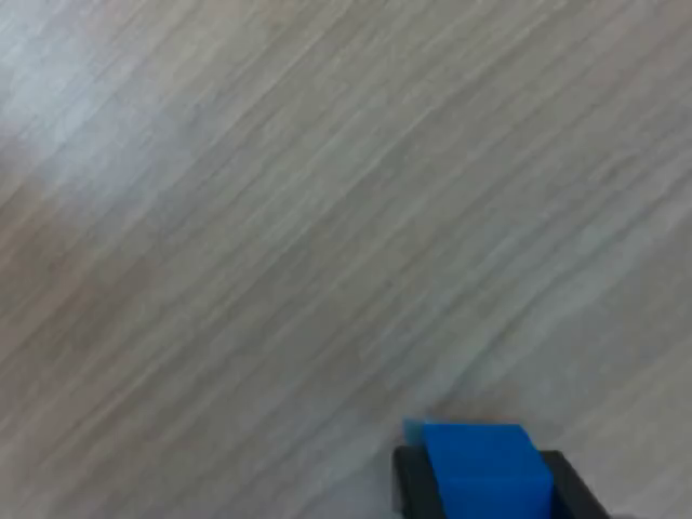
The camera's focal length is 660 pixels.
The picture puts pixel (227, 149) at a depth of fifteen centimetres.
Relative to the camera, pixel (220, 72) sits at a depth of fifteen centimetres.
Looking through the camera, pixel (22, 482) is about seventeen centimetres away.
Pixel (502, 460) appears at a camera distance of fifteen centimetres.
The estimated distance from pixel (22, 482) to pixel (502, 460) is twelve centimetres.
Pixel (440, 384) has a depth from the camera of seventeen centimetres.
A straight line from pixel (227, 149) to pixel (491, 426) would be nine centimetres long.
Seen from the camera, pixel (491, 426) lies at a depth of seventeen centimetres.
